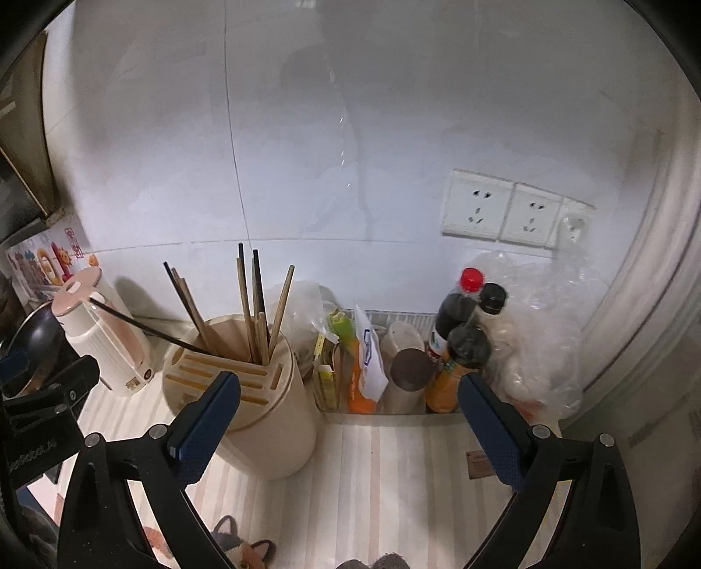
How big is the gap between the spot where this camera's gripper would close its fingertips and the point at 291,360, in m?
0.15

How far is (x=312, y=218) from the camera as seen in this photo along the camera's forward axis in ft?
1.17

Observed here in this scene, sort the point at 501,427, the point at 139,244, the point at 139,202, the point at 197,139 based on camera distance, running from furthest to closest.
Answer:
the point at 139,244, the point at 139,202, the point at 197,139, the point at 501,427

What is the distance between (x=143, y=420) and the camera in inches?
14.48

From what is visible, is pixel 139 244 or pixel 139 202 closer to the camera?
pixel 139 202

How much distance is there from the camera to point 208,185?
31.9cm

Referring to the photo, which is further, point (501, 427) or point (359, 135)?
point (359, 135)

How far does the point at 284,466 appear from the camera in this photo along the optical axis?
0.31 m

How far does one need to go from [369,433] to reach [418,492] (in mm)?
129

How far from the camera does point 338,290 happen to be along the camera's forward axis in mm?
440

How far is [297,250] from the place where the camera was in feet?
1.28

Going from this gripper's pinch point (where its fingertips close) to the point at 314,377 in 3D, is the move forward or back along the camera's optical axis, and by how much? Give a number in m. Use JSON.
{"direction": "forward", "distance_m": 0.237}

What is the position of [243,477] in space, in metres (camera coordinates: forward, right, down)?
(0.331, -0.168, 0.282)

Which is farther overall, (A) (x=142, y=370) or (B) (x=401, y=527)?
(A) (x=142, y=370)

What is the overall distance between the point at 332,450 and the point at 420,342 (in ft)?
0.75

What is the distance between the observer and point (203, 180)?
12.36 inches

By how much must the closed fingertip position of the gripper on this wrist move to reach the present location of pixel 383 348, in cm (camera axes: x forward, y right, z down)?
(30.2, 5.1, 4.7)

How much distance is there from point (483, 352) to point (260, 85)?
427 millimetres

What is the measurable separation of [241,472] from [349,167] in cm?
46.9

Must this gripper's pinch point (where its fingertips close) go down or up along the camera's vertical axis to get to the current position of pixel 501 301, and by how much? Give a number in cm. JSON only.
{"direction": "up", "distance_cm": 3.2}

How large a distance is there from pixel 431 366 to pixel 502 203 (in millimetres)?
247

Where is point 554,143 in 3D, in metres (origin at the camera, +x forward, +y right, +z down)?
(0.240, 0.269, -0.204)

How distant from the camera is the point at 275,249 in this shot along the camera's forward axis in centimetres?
39.1

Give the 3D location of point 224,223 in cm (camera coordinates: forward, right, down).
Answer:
(36.1, -18.8, -10.9)

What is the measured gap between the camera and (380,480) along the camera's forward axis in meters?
0.34

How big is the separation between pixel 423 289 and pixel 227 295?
343mm

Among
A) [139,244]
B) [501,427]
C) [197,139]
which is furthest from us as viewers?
[139,244]
